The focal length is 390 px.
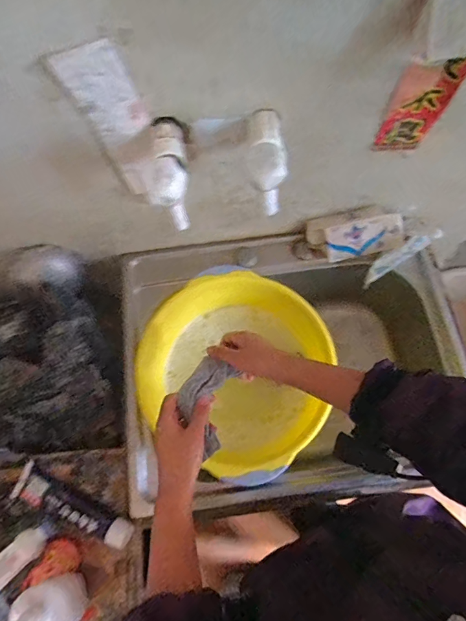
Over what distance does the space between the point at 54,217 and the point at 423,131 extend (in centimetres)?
53.3

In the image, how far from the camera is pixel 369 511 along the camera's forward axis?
53.1 cm

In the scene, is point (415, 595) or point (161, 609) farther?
point (415, 595)

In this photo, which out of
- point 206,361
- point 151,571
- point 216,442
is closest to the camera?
point 151,571

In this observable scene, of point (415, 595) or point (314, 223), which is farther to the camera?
point (314, 223)

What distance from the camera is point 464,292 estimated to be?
1041 millimetres

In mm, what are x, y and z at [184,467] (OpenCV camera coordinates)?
(-54, 174, 435)

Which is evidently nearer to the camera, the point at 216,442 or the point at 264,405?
the point at 216,442

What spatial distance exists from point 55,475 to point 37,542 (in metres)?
0.087

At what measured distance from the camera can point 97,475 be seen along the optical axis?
1.972ft

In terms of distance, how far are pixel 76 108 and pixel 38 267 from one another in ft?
1.011

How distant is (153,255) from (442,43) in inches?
19.10

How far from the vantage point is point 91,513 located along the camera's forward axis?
0.564 m

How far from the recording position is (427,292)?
0.652 m

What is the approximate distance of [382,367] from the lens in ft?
1.470

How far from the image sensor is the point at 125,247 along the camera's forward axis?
2.186 ft

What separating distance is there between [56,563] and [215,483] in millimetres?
254

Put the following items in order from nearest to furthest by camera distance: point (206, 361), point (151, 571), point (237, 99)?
point (151, 571) → point (237, 99) → point (206, 361)

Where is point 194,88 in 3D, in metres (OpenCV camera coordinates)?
(-0.040, -0.232, 0.412)

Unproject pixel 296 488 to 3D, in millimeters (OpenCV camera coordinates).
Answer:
(88, 247, 546)

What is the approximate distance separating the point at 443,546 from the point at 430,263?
16.66 inches

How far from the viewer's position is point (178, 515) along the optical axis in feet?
1.326

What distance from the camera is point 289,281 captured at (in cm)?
87.9
